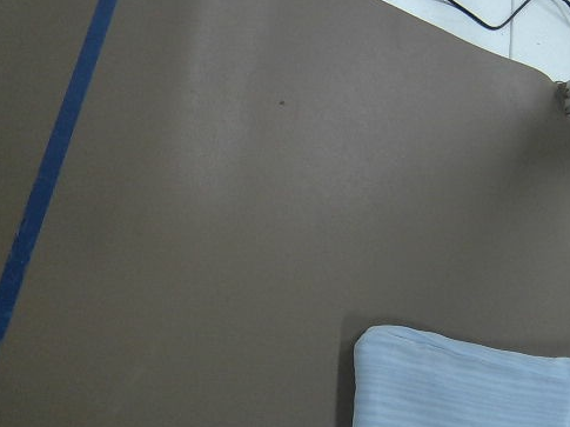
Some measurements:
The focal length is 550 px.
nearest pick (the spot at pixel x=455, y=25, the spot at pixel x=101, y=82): the spot at pixel x=101, y=82
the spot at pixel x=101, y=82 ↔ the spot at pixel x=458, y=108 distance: 26 centimeters
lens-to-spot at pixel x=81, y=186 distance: 30 centimeters
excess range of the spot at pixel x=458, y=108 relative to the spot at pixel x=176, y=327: 13 centimeters
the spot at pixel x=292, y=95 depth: 37 centimeters
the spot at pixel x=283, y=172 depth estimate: 35 centimeters
